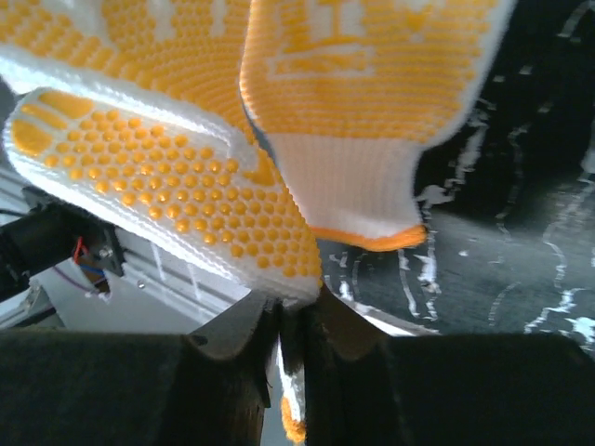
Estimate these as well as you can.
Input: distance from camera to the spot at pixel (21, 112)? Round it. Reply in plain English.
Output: Looks like 9 centimetres.
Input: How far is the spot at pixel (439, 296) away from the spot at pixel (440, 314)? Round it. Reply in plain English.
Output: Somewhere around 1 centimetre.
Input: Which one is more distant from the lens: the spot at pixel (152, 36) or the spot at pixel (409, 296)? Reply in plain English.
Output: Probably the spot at pixel (409, 296).
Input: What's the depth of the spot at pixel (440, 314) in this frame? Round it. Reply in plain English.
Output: The camera is 19 centimetres from the spot at pixel (440, 314).
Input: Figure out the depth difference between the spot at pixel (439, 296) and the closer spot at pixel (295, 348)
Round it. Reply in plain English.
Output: It's 7 centimetres deeper.
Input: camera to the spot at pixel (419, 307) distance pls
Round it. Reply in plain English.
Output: Close to 19 centimetres.
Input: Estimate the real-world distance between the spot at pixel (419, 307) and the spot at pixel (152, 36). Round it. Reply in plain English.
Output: It comes to 17 centimetres.
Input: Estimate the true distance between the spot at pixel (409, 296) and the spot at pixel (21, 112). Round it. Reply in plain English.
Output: It's about 18 centimetres.
